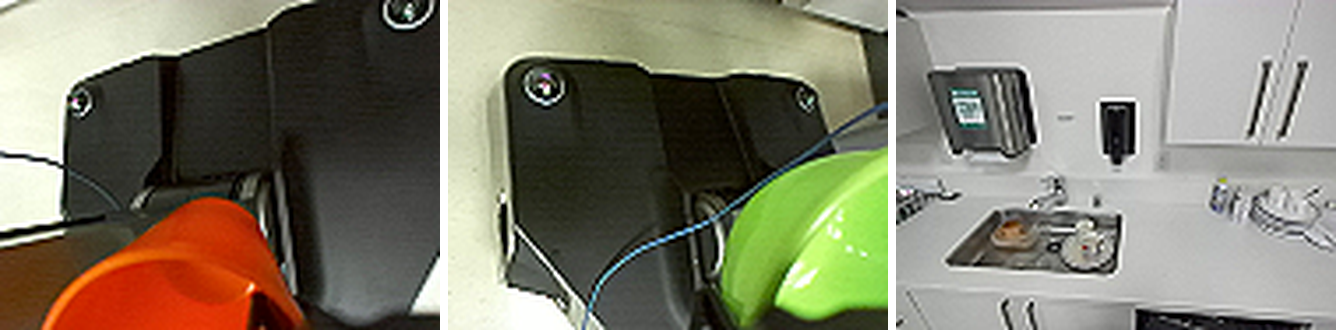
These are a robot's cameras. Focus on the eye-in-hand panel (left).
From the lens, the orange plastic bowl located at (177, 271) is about 166 millimetres away.
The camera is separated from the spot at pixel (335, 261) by 364 millimetres.
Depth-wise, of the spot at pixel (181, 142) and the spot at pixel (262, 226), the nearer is the spot at pixel (262, 226).
